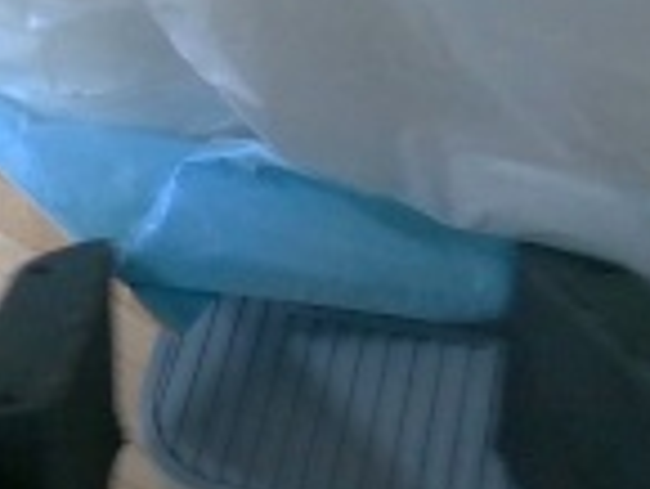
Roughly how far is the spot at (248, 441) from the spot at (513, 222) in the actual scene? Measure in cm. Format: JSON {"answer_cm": 3.6}
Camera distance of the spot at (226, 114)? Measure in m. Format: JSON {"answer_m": 0.083}
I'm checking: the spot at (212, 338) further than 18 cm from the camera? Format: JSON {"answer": false}
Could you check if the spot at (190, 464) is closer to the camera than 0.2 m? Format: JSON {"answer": true}
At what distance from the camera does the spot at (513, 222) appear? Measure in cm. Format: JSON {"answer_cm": 8.5}
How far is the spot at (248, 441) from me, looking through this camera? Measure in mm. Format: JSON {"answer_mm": 100}
